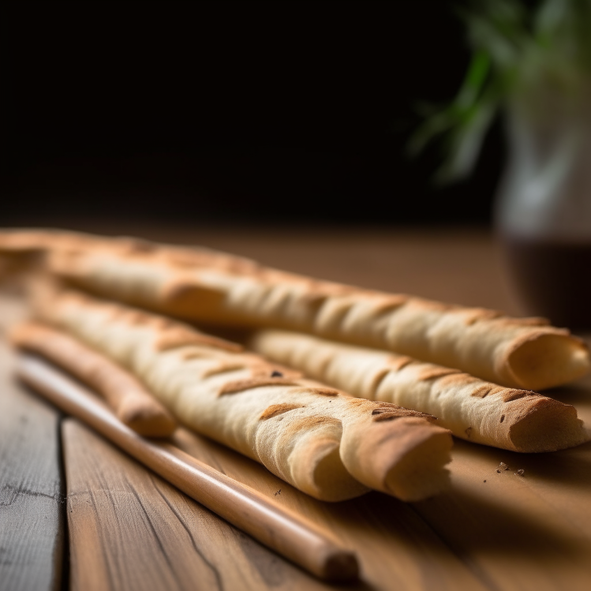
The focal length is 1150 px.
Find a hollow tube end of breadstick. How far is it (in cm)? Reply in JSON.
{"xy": [422, 467], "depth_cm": 31.8}
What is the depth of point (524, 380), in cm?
39.1
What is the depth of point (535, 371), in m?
0.397
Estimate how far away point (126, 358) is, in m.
0.447
